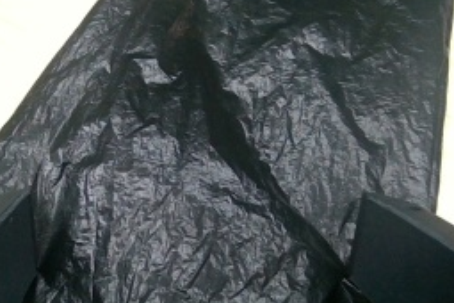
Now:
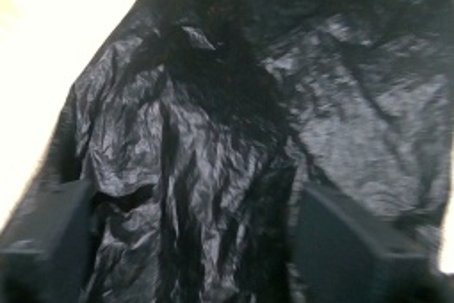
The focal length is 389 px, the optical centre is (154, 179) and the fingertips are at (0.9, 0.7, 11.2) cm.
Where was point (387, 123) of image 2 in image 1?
[369, 154]
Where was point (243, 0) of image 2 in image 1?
[209, 11]
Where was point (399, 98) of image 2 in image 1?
[383, 124]
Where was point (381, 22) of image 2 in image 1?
[364, 30]
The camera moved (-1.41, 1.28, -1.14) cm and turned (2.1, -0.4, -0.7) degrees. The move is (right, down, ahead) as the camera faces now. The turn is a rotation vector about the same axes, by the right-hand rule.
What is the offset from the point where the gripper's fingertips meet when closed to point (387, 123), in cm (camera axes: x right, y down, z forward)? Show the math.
Same point in image 1: (369, 154)
Lens distortion: small
Corrected for the turn = (369, 154) rotated by (-2.1, 0.4, 0.7) degrees = (372, 171)
Shift in y = 171 - 123 = 48 px
Pixels from centre = 171 - 179 = -8 px
Depth = (focal length * move down - pixels from centre * move ahead) / shift = (389 * 1.28 - (-8) * (-1.14)) / 48 = (497.92 - 9.12) / 48 = 488.8 / 48 = 10.2 cm
Right of the camera = (x - centre x) * depth / focal length = (387 - 154) * 10.2 / 389 = 6.1 cm
Down from the camera = (y - centre y) * depth / focal length = (123 - 179) * 10.2 / 389 = -1.5 cm
From the fingertips = (right, down, depth) - fingertips = (6.1, -1.5, 10.2) - (0.9, 0.7, 11.2) = (5.2, -2.2, -1.0) cm
Between the fingers? no
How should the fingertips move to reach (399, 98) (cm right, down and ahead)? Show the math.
Same point in image 1: (383, 124)
Lens distortion: small
Corrected for the turn = (383, 124) rotated by (-2.1, 0.4, 0.7) degrees = (386, 141)
Shift in y = 141 - 98 = 43 px
Pixels from centre = 141 - 179 = -38 px
Depth = (focal length * move down - pixels from centre * move ahead) / shift = (389 * 1.28 - (-38) * (-1.14)) / 43 = (497.92 - 43.32) / 43 = 454.6 / 43 = 10.6 cm
Right of the camera = (x - centre x) * depth / focal length = (399 - 154) * 10.6 / 389 = 6.7 cm
Down from the camera = (y - centre y) * depth / focal length = (98 - 179) * 10.6 / 389 = -2.2 cm
From the fingertips = (right, down, depth) - fingertips = (6.7, -2.2, 10.6) - (0.9, 0.7, 11.2) = (5.8, -2.9, -0.6) cm
Between the fingers? no
